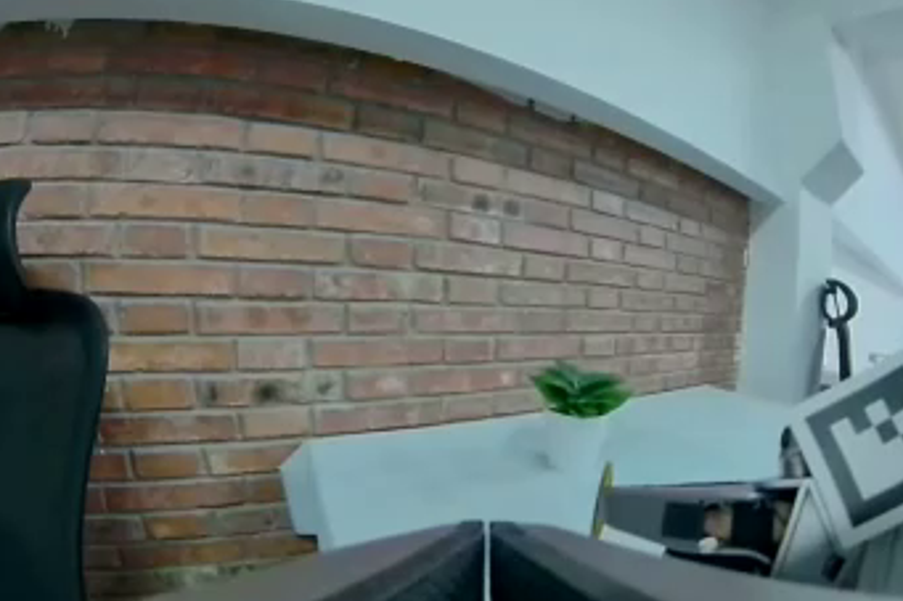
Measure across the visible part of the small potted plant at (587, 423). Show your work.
Physical size ≈ 15.3 cm
Opposite edges: (579, 368), (593, 465)
Size in pixels = sqrt((593 - 579)^2 + (465 - 368)^2) = 98 px
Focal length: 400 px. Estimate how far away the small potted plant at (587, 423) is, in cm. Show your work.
Distance = focal length * physical size / size in pixels = 400 * 15.3 / 98 = 62.4 cm
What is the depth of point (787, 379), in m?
1.235
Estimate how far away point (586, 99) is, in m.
0.729
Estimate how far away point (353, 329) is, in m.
0.660
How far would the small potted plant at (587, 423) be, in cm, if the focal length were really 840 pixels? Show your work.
Distance = focal length * physical size / size in pixels = 840 * 15.3 / 98 = 131.1 cm
